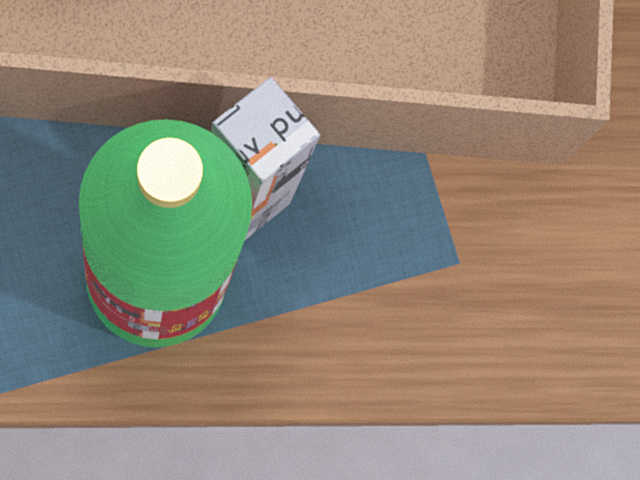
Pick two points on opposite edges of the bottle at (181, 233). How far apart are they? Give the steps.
Physical span ≈ 8.3 cm
Endpoints: (82, 233), (246, 233)
Span in pixels = 246 − 82 = 164 px
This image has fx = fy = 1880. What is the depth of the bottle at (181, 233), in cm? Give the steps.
Depth = focal length × physical span ÷ span in pixels = 1880 × 8.3 ÷ 164 = 95.1 cm
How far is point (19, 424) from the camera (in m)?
1.163
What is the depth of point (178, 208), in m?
0.900
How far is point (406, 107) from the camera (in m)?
1.113
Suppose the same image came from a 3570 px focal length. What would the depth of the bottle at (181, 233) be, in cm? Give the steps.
Depth = focal length × physical span ÷ span in pixels = 3570 × 8.3 ÷ 164 = 180.7 cm
